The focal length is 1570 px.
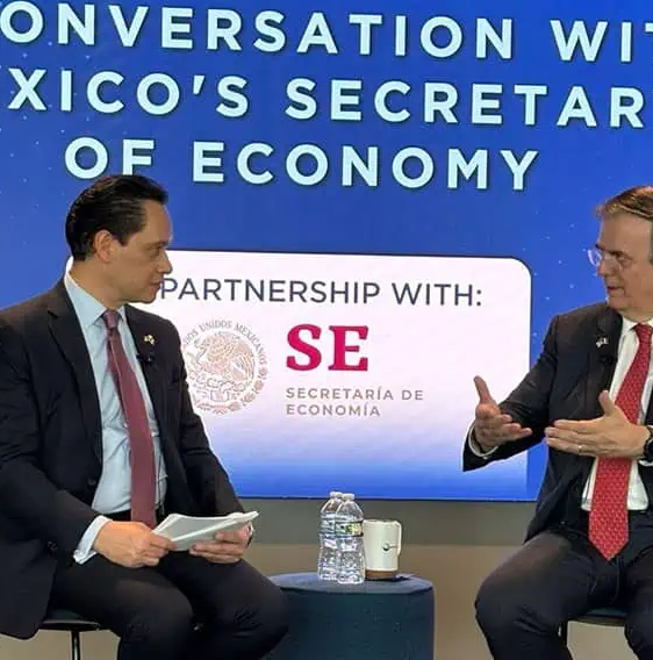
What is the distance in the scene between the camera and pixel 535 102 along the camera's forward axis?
4.48 meters

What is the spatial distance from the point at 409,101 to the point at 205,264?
742mm

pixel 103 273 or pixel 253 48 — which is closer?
pixel 103 273

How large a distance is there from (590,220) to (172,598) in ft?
6.02

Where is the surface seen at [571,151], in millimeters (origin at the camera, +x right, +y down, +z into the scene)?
(699, -509, 4490)

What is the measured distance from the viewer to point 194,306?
172 inches

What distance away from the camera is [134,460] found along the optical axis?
3.48 m

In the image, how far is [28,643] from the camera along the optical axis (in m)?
4.40

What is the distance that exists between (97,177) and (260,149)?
0.47 meters

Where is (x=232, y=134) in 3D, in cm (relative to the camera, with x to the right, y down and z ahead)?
(-26, -55, 444)

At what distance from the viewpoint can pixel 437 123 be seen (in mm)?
4467

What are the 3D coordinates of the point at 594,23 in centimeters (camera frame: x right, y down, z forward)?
(77, -87, 450)

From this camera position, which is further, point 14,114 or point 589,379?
point 14,114

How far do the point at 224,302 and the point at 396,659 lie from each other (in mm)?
1256

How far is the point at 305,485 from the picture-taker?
14.4 feet

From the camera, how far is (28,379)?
11.2 ft

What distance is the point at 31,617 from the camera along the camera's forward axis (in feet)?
10.6

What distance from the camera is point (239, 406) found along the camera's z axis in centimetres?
439

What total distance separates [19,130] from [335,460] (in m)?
1.28

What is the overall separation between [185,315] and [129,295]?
80cm
